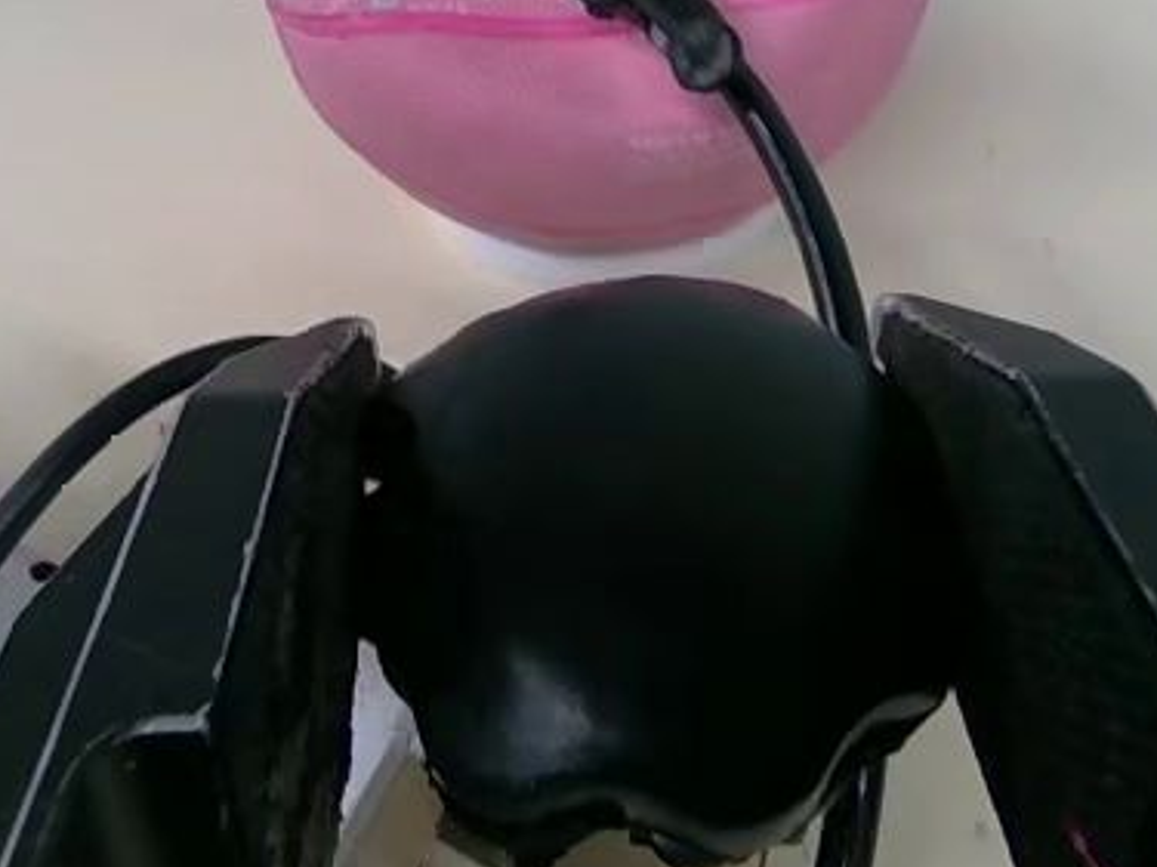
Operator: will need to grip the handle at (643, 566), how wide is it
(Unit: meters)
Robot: 0.040 meters.
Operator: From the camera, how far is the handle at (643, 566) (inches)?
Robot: 3.0 inches.
